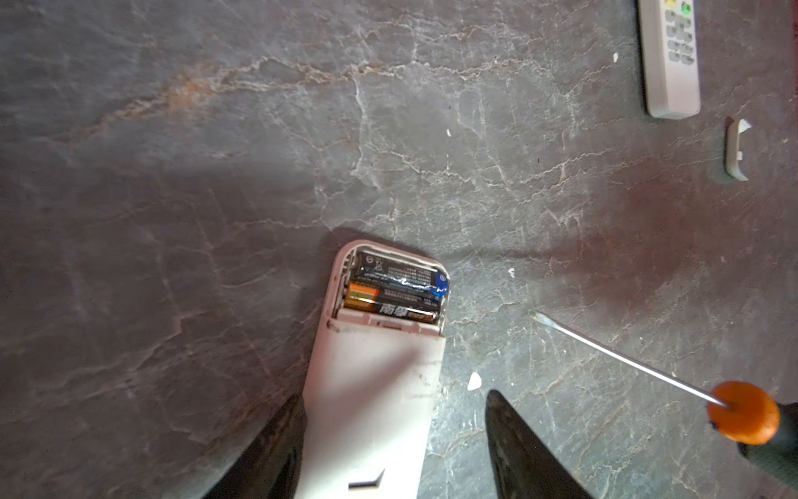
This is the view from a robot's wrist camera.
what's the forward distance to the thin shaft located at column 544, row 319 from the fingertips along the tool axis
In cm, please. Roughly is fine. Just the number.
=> 7
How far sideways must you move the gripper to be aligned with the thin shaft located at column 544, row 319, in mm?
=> right by 92
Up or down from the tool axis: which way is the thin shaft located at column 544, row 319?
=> down
